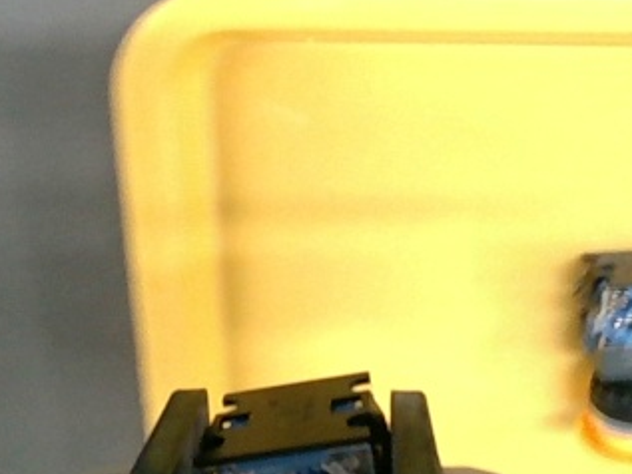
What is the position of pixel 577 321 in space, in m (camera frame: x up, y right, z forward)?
(-0.034, 0.105, 0.309)

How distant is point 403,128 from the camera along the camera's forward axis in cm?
27.7

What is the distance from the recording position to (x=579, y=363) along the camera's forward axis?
0.318m

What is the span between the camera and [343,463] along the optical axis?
142mm

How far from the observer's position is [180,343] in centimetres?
29.1

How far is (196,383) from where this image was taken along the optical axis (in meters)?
0.305

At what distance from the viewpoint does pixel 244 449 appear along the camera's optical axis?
145 mm

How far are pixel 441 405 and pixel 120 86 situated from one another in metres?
0.185

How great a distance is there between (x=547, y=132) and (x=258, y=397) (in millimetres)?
163

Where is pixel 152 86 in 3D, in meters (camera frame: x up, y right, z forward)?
(0.049, -0.052, 0.246)

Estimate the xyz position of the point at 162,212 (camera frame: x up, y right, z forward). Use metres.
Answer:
(0.009, -0.053, 0.267)

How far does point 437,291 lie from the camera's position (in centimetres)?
30.5

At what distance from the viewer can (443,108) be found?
0.896 ft

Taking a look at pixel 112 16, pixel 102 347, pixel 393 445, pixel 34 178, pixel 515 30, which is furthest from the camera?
pixel 102 347

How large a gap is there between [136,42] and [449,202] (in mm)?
127

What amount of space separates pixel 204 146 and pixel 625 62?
152 mm

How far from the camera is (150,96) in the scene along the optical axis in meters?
0.248

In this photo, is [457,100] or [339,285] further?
[339,285]

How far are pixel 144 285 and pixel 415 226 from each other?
10.2 cm

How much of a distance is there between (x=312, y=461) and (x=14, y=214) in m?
0.200

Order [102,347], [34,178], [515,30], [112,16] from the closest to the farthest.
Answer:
[515,30] → [112,16] → [34,178] → [102,347]

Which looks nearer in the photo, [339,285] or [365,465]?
[365,465]

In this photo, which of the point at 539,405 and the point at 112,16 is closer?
the point at 112,16
